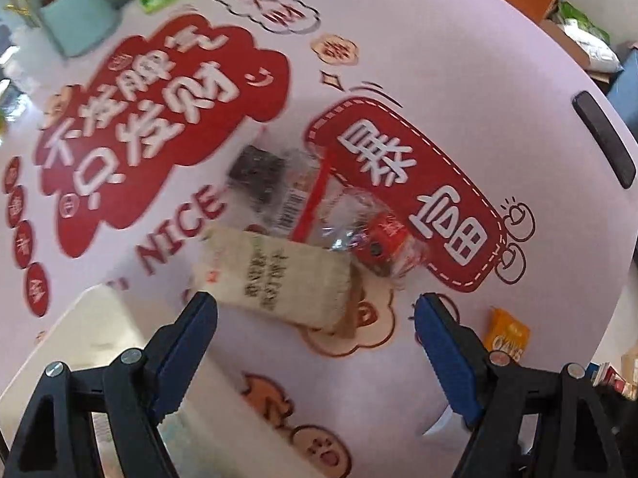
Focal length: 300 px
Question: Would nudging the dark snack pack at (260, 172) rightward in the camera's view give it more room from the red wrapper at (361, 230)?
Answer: no

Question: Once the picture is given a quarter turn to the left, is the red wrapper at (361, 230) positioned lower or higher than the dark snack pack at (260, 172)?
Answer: higher

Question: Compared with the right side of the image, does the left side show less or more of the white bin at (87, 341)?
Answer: more

